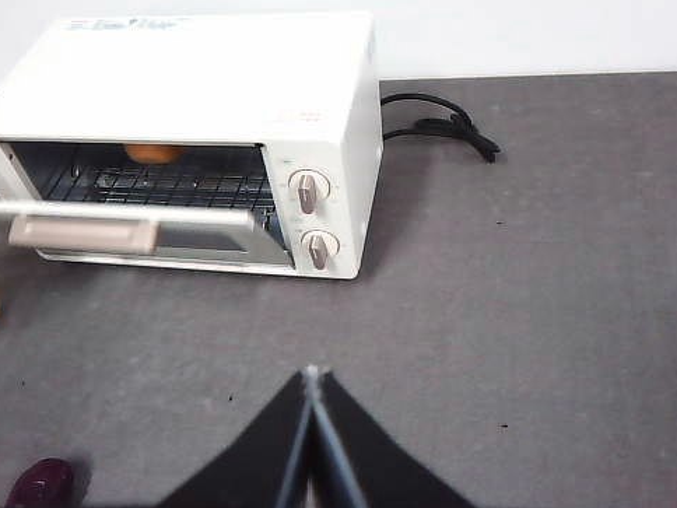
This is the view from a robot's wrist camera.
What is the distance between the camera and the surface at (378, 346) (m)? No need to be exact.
0.61
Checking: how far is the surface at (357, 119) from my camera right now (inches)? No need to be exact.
23
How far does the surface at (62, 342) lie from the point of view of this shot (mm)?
645
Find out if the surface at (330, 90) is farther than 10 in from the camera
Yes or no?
yes
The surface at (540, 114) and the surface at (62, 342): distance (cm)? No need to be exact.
64
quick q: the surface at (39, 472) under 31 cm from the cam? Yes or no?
no
